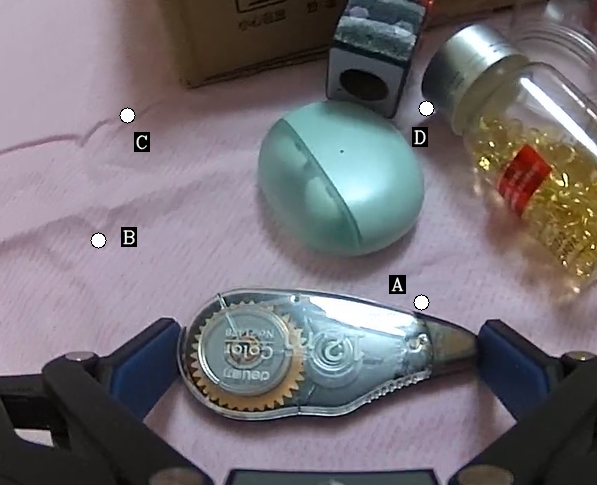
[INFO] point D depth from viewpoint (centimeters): 19.8
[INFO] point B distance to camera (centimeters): 17.5
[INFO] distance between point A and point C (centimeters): 13.6
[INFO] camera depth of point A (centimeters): 16.0
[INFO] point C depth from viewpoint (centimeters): 20.3
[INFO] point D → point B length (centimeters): 13.3
